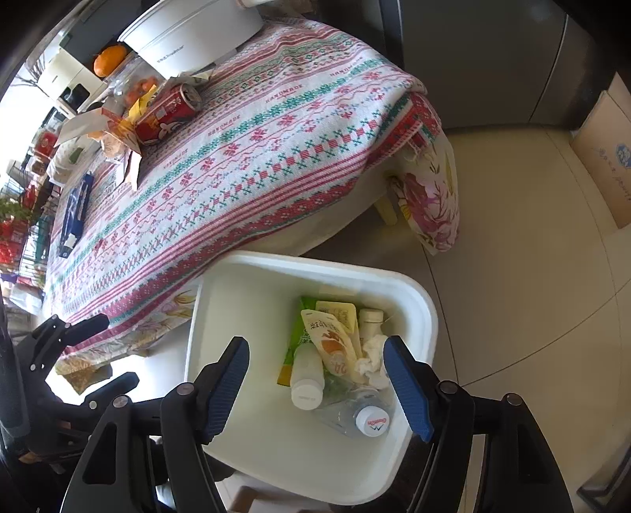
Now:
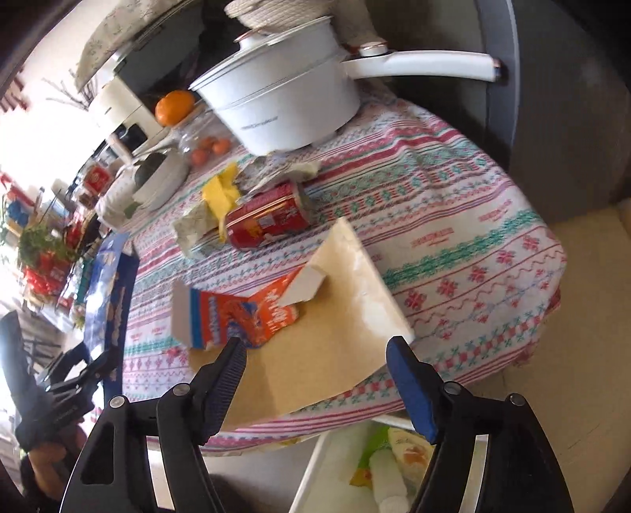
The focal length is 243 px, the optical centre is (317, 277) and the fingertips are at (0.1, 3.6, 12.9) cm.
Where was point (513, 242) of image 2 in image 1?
[354, 78]
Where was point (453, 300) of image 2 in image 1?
[289, 126]
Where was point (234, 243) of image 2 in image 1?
[140, 138]
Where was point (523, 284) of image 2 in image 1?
[357, 101]
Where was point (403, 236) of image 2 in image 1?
[261, 99]
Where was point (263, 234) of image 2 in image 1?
[159, 124]
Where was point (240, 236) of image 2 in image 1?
[144, 130]
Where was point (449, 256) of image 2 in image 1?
[294, 101]
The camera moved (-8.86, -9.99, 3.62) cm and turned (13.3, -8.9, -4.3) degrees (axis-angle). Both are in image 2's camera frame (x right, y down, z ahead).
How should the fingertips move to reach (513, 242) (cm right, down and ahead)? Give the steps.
In image 1: (354, 78)
Lens distortion: too large to triangulate
Depth ≈ 14.8 cm
Right of the camera ≈ 15.9 cm
Down from the camera ≈ -2.8 cm
Offset = (right, down, depth) - fingertips = (15.9, -2.8, 14.8) - (0.1, 3.6, 12.9) = (15.8, -6.4, 1.9) cm
Between the fingers? no
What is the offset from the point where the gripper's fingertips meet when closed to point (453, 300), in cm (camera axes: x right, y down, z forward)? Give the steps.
In image 1: (289, 126)
Lens distortion: too large to triangulate
Depth ≈ 16.2 cm
Right of the camera ≈ 10.2 cm
Down from the camera ≈ 1.7 cm
Offset = (right, down, depth) - fingertips = (10.2, 1.7, 16.2) - (0.1, 3.6, 12.9) = (10.1, -1.9, 3.3) cm
Between the fingers? no
